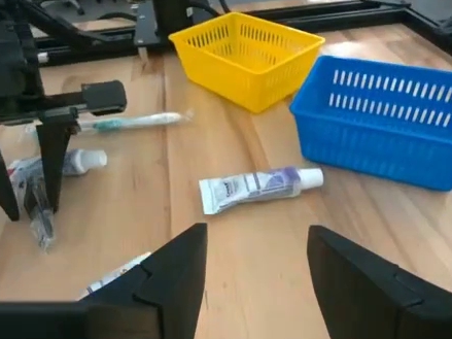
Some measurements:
Work out how far the yellow bin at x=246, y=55 is from the camera's viewpoint.
about 45.4 centimeters

Can you confirm the jaws are lined up with the yellow bin to within 2.1 centimeters? Reply YES or NO.
NO

